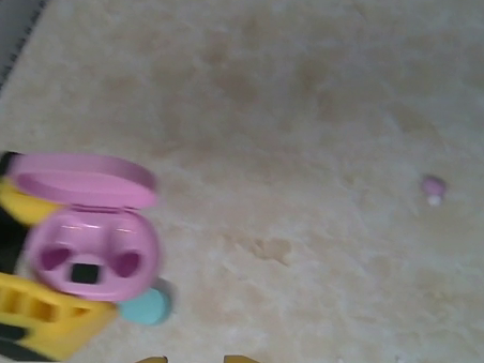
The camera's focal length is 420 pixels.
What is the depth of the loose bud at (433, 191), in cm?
43.4
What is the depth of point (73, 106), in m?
0.62
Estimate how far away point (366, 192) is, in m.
0.43
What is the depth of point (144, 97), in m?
0.58
